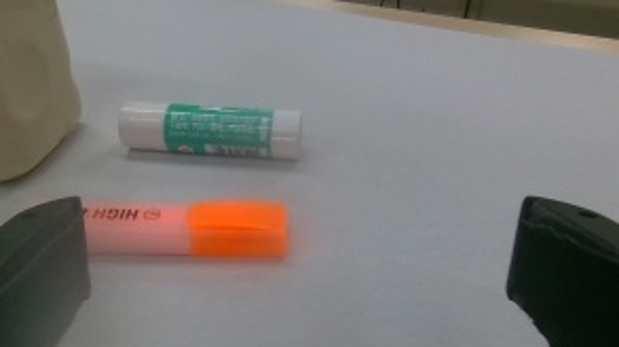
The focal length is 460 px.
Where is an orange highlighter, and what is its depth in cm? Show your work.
Pixel: (186, 227)
Opposite edges: (185, 206), (185, 254)
Span in pixels = 254 - 206 = 48 px
True span ≈ 2.0 cm
Depth = focal length × true span / span in pixels = 460 × 2.0 / 48 = 19.2 cm
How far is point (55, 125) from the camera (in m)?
0.24
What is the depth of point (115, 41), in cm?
39.1
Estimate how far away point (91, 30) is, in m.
0.41
